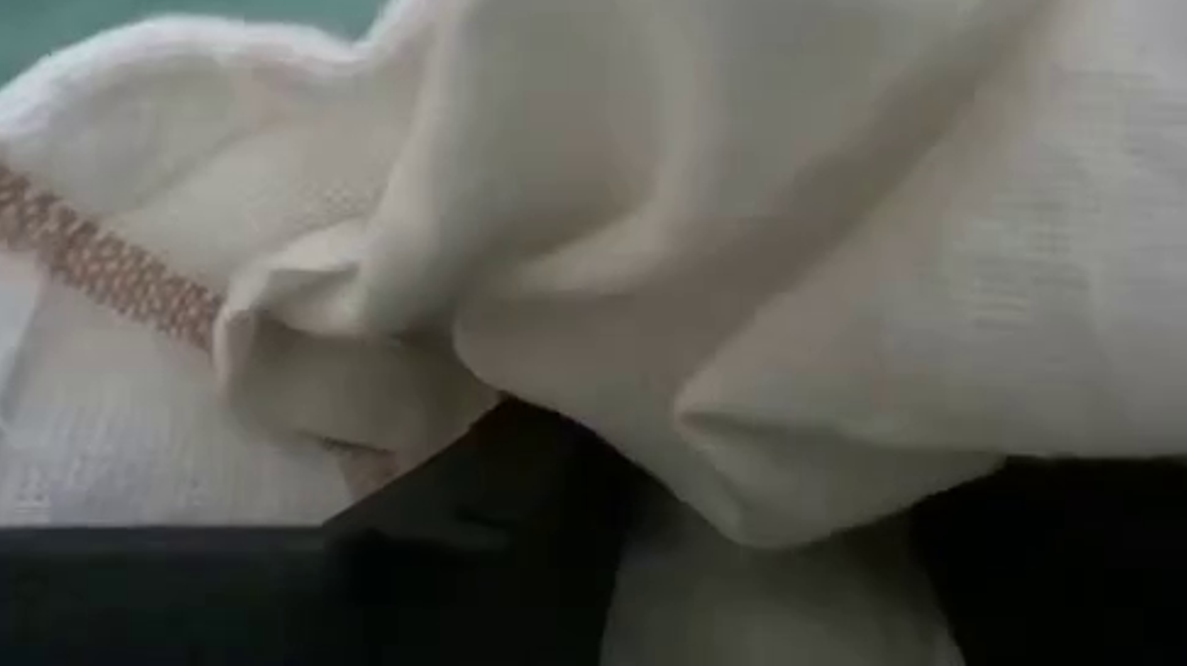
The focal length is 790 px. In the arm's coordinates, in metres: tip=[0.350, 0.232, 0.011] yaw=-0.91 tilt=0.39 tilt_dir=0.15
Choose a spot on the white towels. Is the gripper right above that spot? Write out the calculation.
White towels: at (873, 154)
Where the gripper would land: (754, 371)
Error right in the picture ~ -0.005 m (measured parallel to the ground, though from here the point appears right of the landing spot)
Error up in the picture ~ 0.025 m
Picture right, in the arm's axes = (cos(yaw), sin(yaw)) = (cos(-0.91), sin(-0.91)) = (0.614, -0.790)
Picture up, in the arm's axes = (-sin(yaw), cos(yaw)) = (0.790, 0.614)
Move = error right * picture right + error up * picture up = -0.005 * (0.614, -0.790) + 0.025 * (0.790, 0.614) = (0.017, 0.019) m
Goal = tip + move = (0.350, 0.232) + (0.017, 0.019) = (0.367, 0.251) m
Distance to move = sqrt(0.017**2 + 0.019**2) = 0.025 m
Lined up (within 0.02 m)? 0.025 >= 0.02, so no
